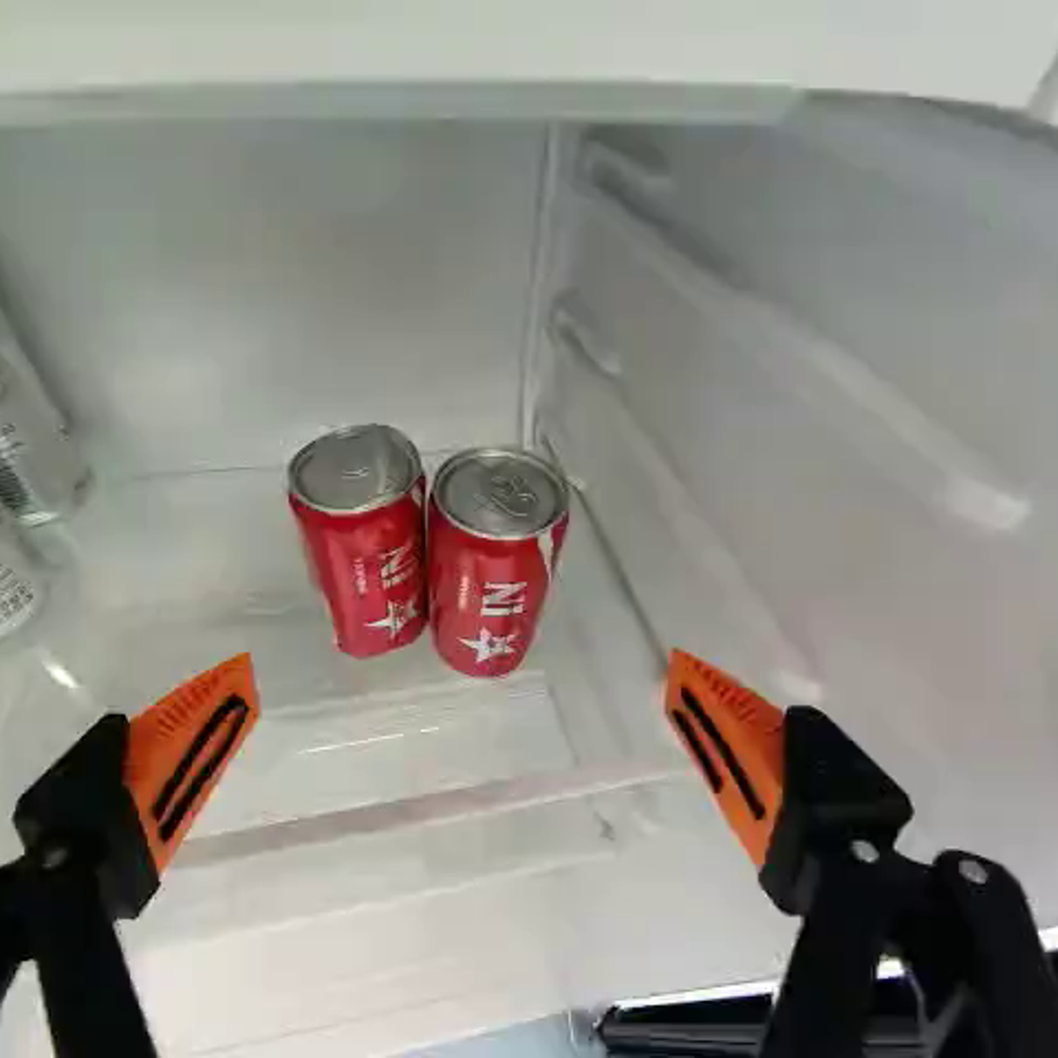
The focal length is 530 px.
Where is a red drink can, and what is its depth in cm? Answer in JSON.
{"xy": [499, 505], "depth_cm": 20.7}
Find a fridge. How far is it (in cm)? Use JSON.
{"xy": [814, 340], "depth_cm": 16.1}
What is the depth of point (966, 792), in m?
0.134
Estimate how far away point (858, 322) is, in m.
0.146
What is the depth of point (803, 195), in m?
0.157
